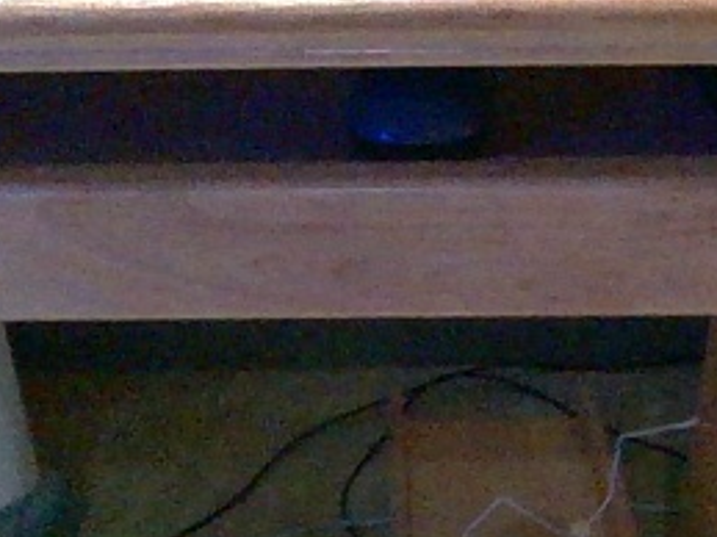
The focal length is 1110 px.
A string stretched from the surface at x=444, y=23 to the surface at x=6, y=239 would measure 0.162 metres.
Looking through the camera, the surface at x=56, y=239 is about 0.374 metres away.
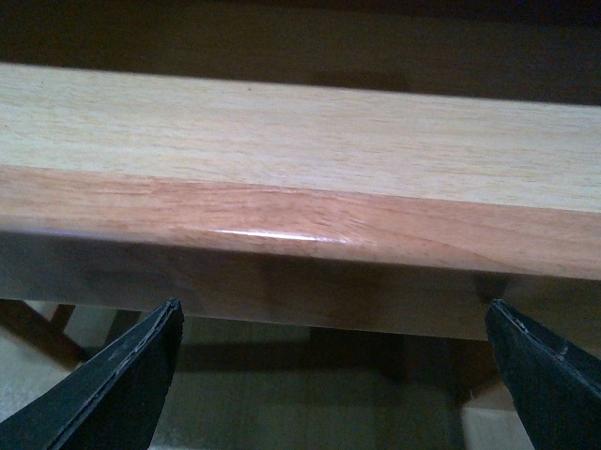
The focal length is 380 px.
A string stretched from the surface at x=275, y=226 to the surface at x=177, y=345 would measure 0.041 metres.
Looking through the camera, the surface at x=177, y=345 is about 0.097 metres away.
